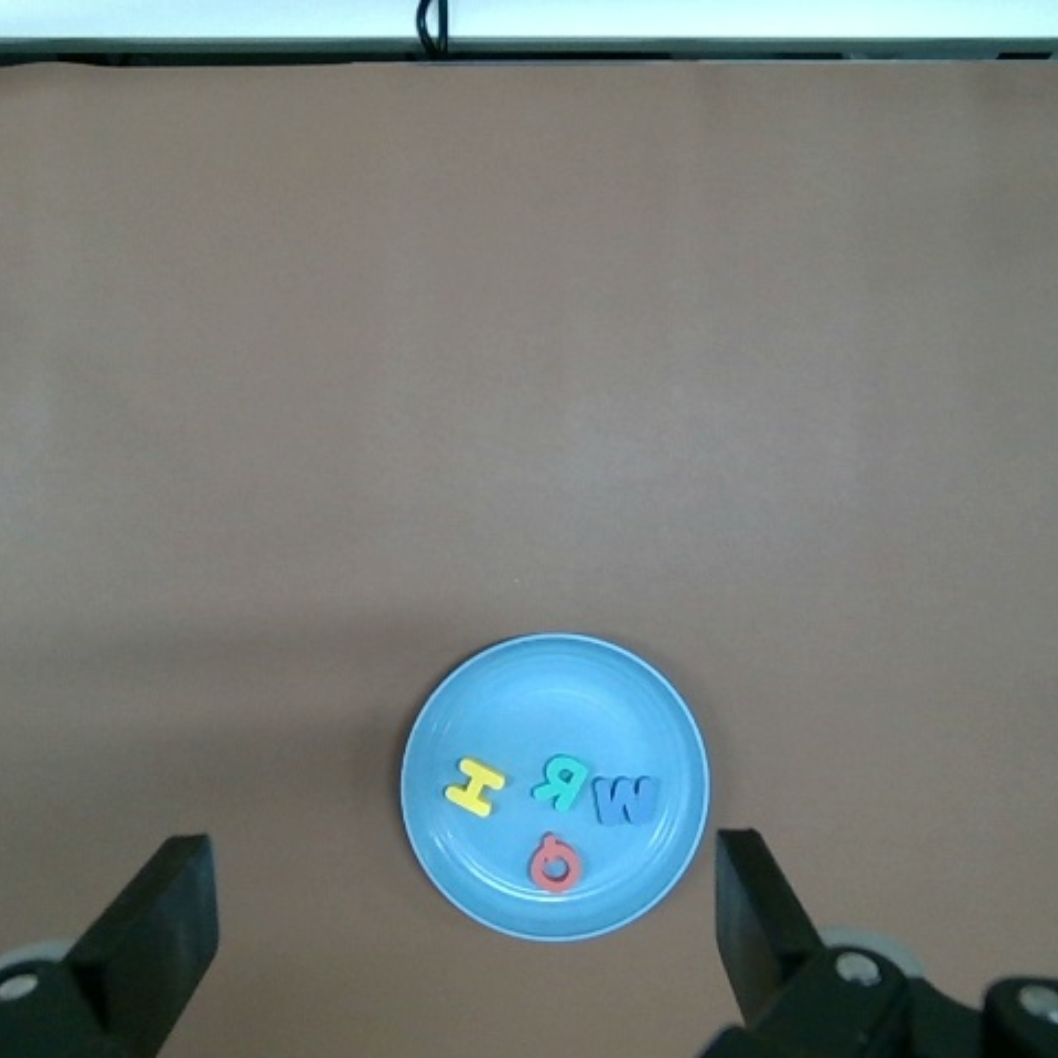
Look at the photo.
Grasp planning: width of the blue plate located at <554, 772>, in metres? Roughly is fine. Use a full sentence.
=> The blue plate located at <554, 772> is approximately 0.20 metres in width.
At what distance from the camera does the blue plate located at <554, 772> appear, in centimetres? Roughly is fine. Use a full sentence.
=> Seen from the camera, the blue plate located at <554, 772> lies at a depth of 56 centimetres.
